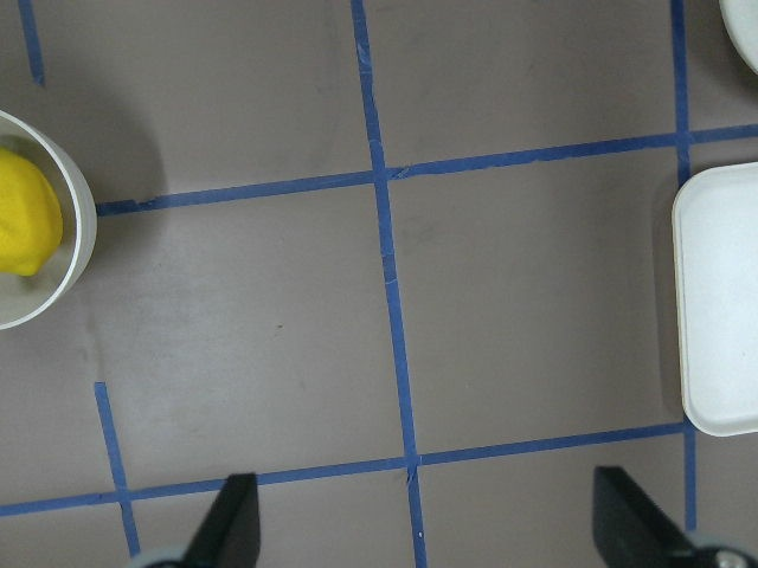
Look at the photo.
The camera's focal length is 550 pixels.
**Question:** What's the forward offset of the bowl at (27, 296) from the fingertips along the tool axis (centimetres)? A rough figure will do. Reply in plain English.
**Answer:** The axial distance from the jaws to the bowl at (27, 296) is 27 centimetres.

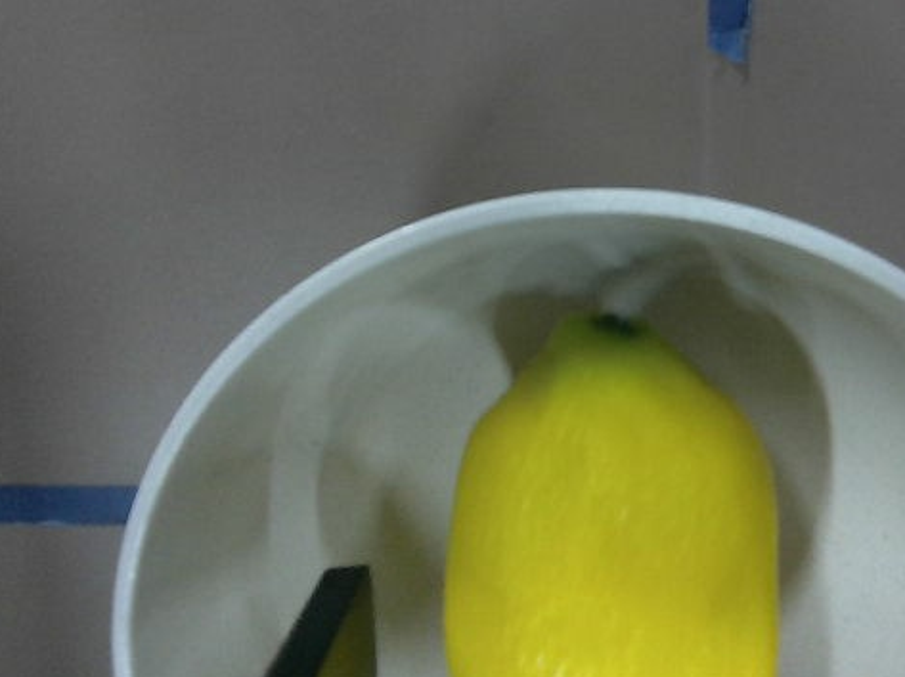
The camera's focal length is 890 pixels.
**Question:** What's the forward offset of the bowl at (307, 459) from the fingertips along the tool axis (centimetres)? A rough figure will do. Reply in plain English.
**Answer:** The axial distance from the jaws to the bowl at (307, 459) is 2 centimetres.

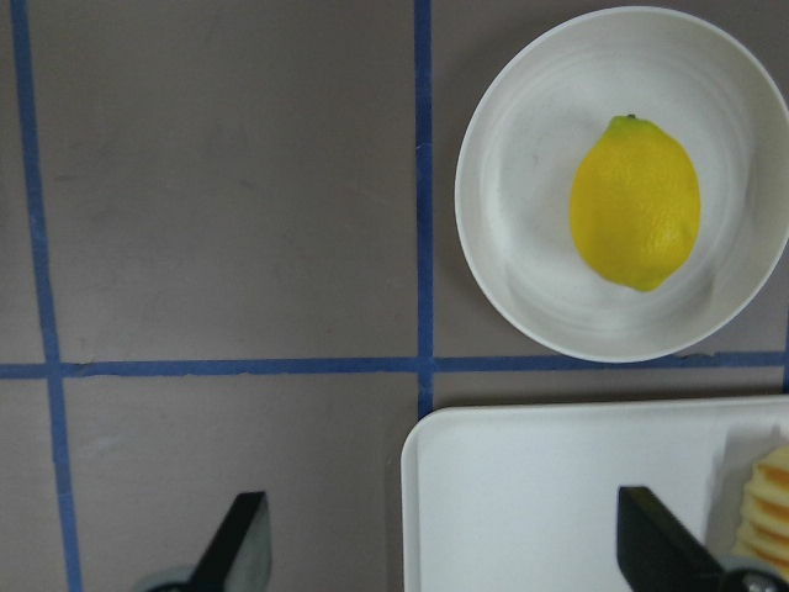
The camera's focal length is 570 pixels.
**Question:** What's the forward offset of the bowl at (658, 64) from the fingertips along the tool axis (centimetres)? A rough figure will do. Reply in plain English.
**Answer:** The axial distance from the jaws to the bowl at (658, 64) is 20 centimetres.

